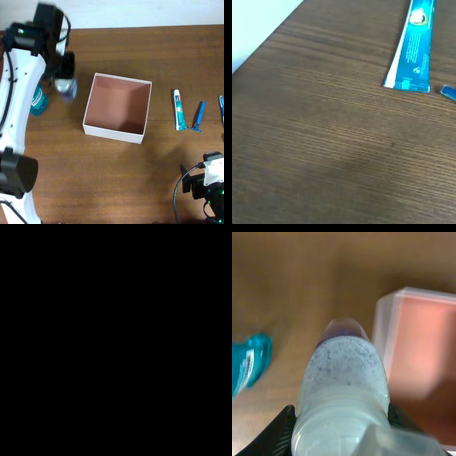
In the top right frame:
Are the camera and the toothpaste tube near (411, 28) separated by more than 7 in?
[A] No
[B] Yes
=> [B] Yes
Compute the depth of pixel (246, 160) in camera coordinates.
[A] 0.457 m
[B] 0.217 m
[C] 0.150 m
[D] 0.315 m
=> [B] 0.217 m
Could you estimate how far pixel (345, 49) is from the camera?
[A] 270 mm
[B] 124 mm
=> [A] 270 mm
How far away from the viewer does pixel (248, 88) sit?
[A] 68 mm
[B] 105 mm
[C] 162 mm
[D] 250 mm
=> [D] 250 mm
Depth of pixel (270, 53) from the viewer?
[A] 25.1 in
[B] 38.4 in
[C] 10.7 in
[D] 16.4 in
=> [C] 10.7 in
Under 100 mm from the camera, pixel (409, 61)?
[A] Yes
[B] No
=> [B] No
